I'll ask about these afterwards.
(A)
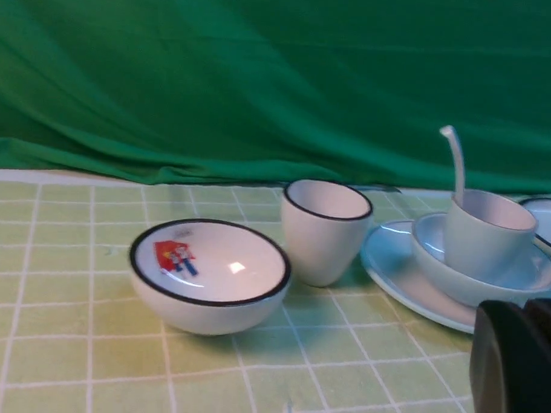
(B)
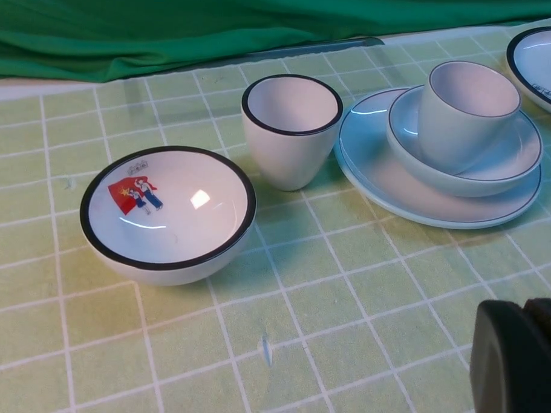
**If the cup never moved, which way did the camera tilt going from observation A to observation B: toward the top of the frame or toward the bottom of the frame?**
toward the bottom of the frame

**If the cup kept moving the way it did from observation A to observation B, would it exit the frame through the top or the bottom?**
the top

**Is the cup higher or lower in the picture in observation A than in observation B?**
lower

